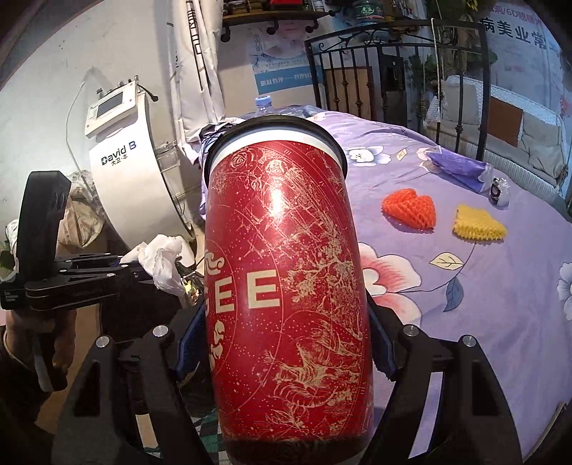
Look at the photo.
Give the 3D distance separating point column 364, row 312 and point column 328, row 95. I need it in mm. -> Somewhere around 1625 millimetres.
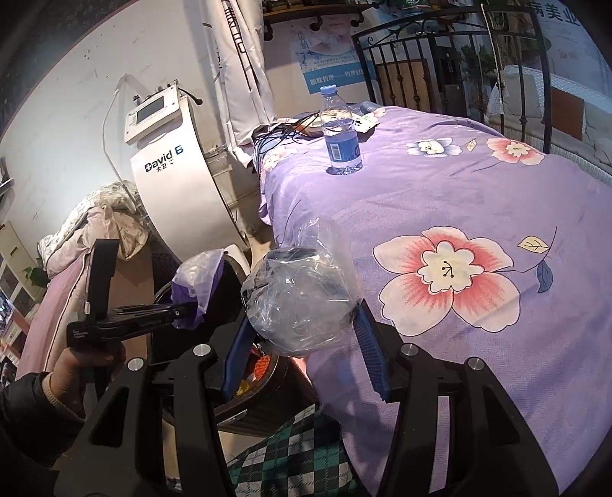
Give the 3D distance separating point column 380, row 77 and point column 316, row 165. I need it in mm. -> Somewhere around 1213 millimetres.
